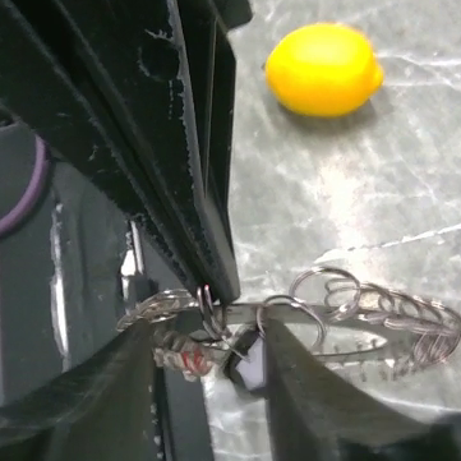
width of the yellow lemon in scene (centimetres) ... 7.8
depth at the yellow lemon (centimetres) ... 37.0
